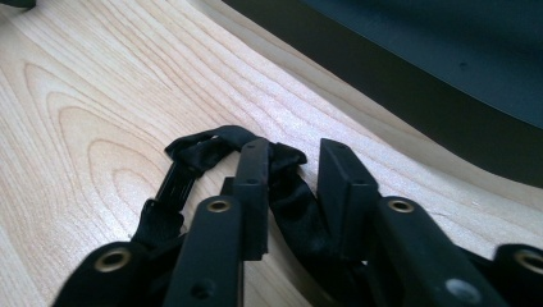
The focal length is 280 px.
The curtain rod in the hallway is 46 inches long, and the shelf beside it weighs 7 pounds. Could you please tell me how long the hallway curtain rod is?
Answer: The hallway curtain rod is 46 inches long.
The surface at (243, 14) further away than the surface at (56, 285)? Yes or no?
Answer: yes
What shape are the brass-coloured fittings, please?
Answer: Round, like rings
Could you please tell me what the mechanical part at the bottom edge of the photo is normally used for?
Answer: It is normally used for gripping and holding objects.
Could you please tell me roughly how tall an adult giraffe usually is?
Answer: About 5 metres
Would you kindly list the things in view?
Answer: There is a black fabric strap, a pair of black gripper jaws, a light wood-grain surface and a dark object at the upper right.
